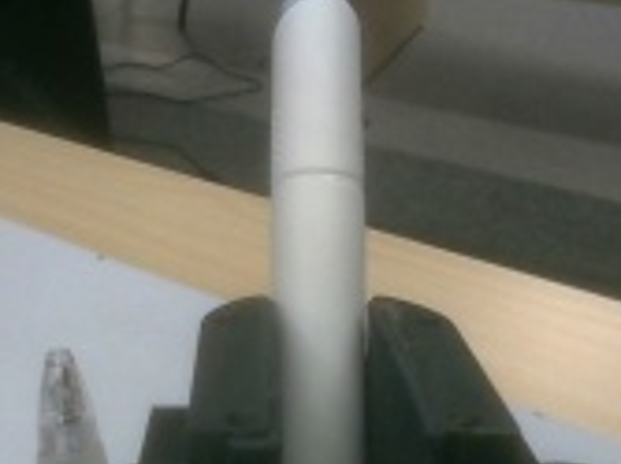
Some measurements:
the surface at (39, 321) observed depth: 0.3 metres
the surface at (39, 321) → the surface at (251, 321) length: 0.3 metres
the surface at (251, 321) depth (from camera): 0.1 metres
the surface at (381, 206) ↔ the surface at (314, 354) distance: 1.5 metres
